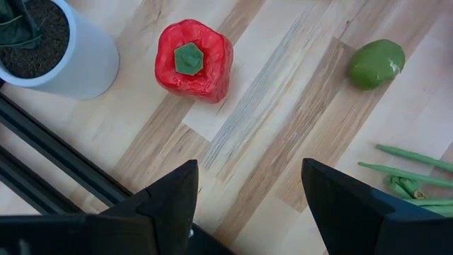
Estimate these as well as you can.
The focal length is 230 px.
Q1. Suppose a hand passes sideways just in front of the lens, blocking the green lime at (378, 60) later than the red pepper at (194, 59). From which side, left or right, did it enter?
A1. left

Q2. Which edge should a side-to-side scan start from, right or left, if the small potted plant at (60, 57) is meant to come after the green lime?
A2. right

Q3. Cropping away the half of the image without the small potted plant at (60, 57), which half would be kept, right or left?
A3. left

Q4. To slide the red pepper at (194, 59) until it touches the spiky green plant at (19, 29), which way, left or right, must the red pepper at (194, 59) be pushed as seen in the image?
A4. left

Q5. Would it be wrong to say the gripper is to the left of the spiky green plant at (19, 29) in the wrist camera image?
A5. yes

